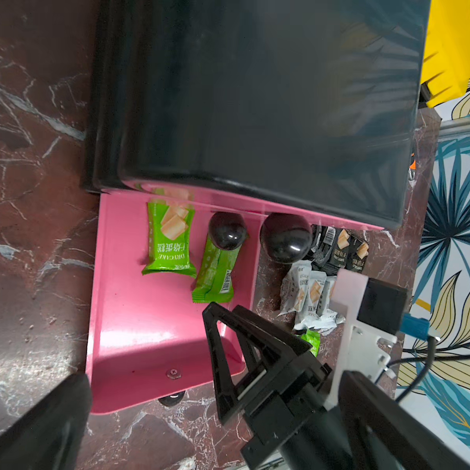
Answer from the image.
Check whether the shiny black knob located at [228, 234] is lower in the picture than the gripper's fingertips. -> no
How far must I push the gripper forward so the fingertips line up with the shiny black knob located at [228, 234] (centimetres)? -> 11.5 centimetres
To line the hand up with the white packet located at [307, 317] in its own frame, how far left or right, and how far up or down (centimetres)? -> right: 14.2 centimetres, down: 19.7 centimetres
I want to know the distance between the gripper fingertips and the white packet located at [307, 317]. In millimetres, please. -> 341 millimetres
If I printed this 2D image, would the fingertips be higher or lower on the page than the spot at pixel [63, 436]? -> higher
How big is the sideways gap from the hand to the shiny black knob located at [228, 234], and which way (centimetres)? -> right: 1.2 centimetres
